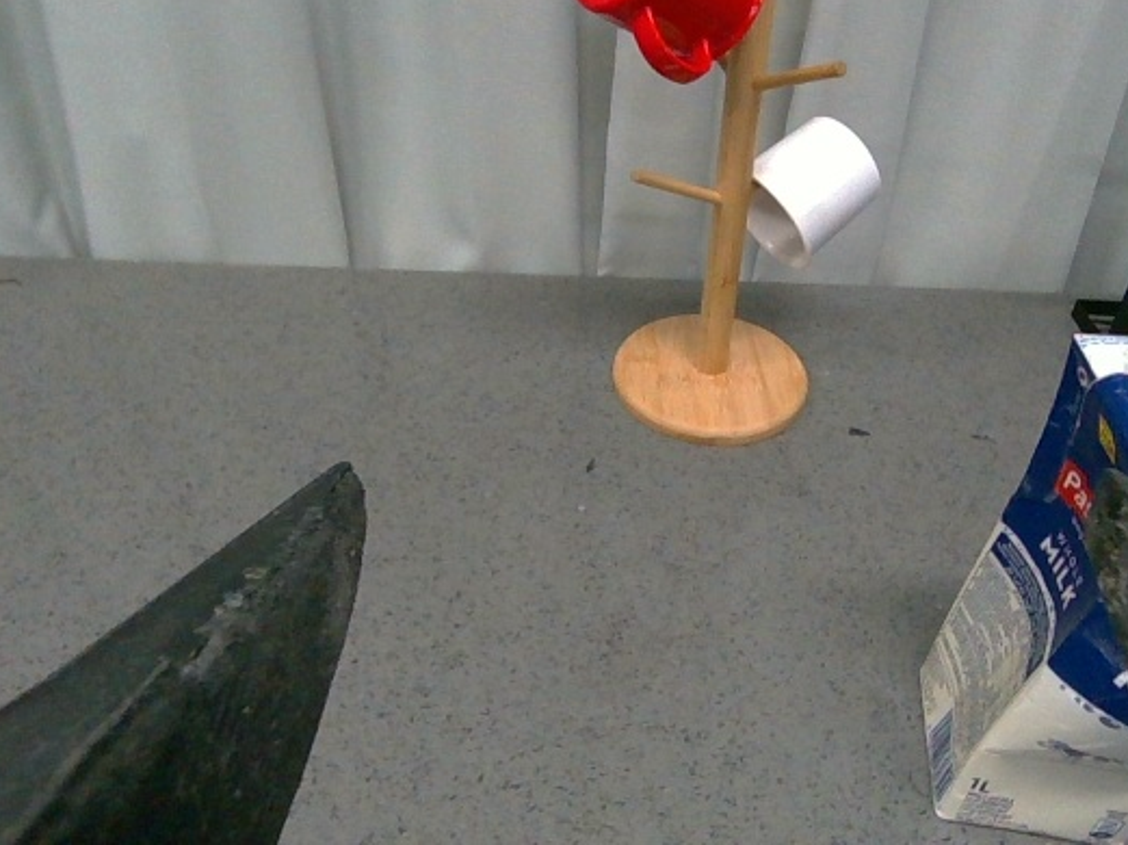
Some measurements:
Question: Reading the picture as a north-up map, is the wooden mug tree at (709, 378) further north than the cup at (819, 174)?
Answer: no

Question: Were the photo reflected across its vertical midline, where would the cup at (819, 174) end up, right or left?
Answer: left

